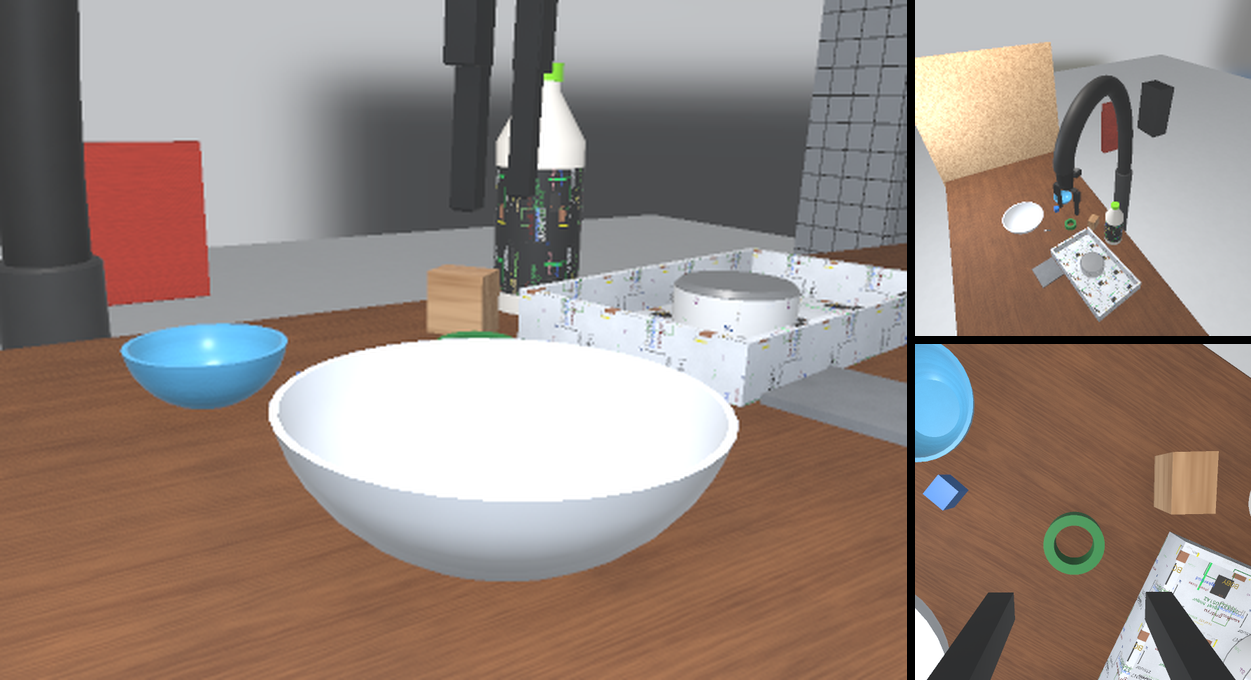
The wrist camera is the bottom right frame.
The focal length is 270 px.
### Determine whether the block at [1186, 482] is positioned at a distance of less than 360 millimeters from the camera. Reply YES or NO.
YES

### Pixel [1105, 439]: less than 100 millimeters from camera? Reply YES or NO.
NO

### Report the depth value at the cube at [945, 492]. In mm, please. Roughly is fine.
approximately 207 millimeters

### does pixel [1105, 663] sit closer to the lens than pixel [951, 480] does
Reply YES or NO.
NO

